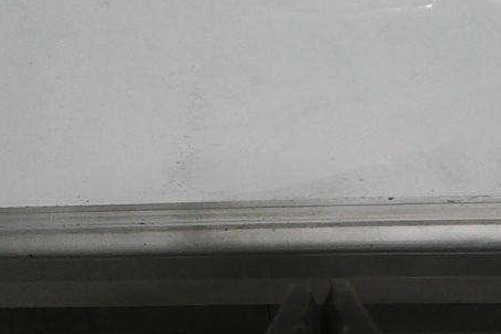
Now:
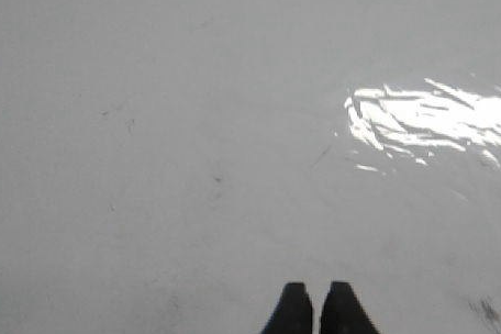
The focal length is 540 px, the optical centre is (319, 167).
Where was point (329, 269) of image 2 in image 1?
[365, 32]
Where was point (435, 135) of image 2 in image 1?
out of view
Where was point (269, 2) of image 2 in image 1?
out of view
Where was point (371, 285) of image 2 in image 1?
[417, 42]
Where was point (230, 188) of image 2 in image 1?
out of view
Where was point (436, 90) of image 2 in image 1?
out of view
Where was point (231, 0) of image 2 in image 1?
out of view
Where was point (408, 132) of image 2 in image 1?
out of view
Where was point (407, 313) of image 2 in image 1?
[462, 67]
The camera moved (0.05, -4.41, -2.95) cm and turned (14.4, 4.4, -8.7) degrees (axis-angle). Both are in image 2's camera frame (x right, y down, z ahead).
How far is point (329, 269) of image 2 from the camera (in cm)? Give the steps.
Same point in image 1: (365, 32)
Lens distortion: small
Corrected for the turn = (365, 32) rotated by (-14.4, -4.4, 8.7) degrees = (332, 175)
Shift in y = 175 − 269 = -94 px
Pixels from centre = 175 − 167 = 8 px
Depth = (focal length × move down − pixels from centre × move ahead) ÷ shift = (540 × (-4.41) − 8 × (-2.95)) ÷ (-94) = (-2381.4 − (-23.6)) ÷ (-94) = -2357.8 ÷ (-94) = 25.1 cm
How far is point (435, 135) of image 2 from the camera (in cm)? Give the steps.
Same point in image 1: out of view, so can't triangulate
Depth by eye ≈ 27.9 cm
